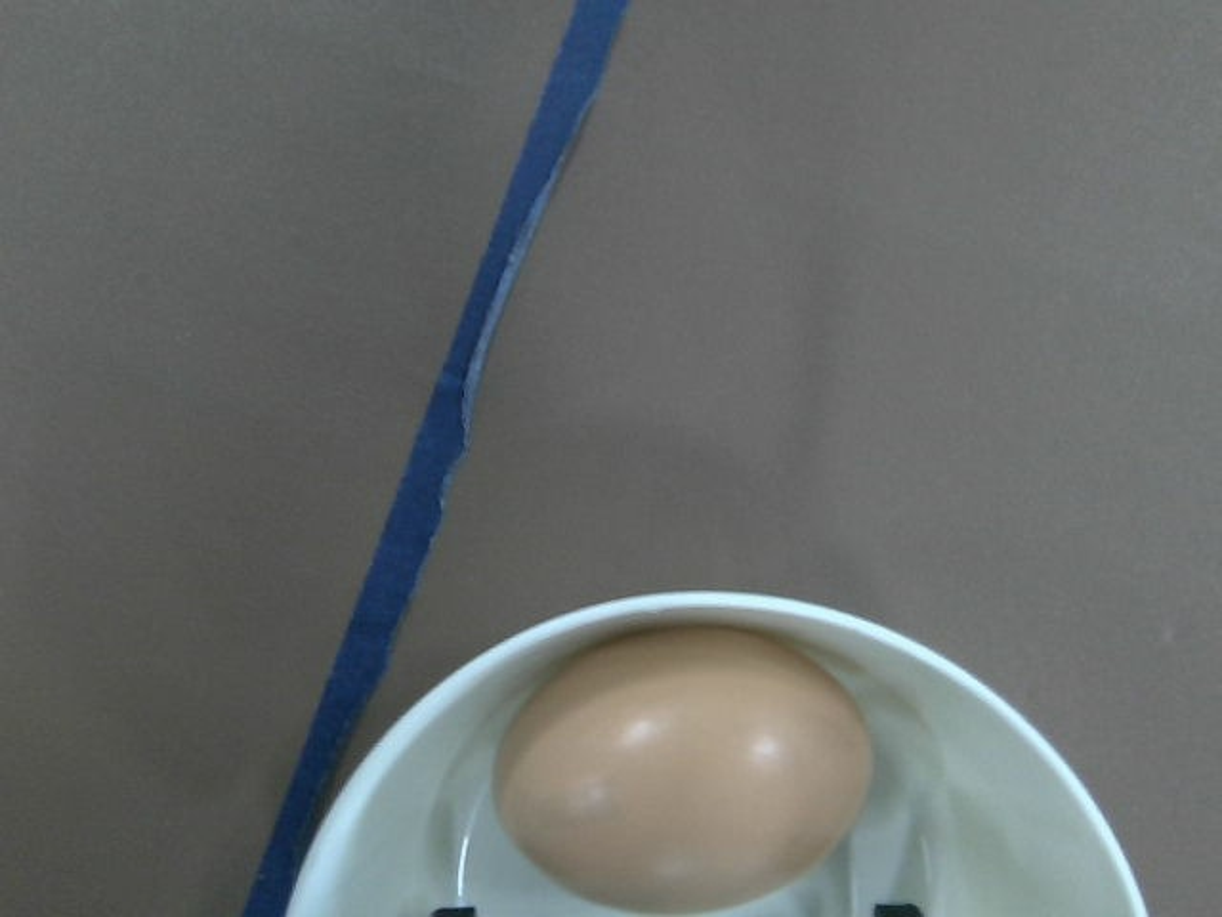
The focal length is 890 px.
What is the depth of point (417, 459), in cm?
17.3
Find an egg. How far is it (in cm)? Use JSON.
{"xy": [684, 768], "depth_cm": 13.7}
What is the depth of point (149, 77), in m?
0.178
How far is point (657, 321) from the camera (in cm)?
17.3
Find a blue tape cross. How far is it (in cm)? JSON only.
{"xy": [413, 520], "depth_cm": 17.3}
